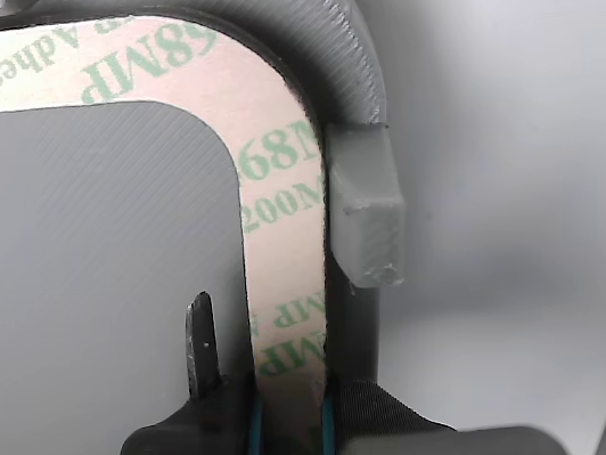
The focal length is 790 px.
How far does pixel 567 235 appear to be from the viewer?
0.178 m

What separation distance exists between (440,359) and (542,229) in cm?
4.4

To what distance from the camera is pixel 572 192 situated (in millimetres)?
171

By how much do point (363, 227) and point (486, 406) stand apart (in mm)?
135

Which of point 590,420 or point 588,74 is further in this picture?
point 590,420

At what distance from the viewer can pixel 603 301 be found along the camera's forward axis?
189 mm

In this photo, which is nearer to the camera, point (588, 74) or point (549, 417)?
point (588, 74)

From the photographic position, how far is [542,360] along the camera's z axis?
199 mm

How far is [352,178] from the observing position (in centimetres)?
9.3

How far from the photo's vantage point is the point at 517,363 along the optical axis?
0.654ft

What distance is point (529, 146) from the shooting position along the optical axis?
0.541 feet

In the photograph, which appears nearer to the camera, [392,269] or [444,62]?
[392,269]

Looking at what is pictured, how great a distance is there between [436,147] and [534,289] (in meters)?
0.048

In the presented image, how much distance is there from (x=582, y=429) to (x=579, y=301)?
0.051 meters

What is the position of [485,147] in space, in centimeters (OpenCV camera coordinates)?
(3.9, -1.7, 16.5)

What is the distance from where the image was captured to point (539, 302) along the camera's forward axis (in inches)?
7.42

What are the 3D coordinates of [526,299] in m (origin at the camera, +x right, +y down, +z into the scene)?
(0.055, 0.018, 0.188)
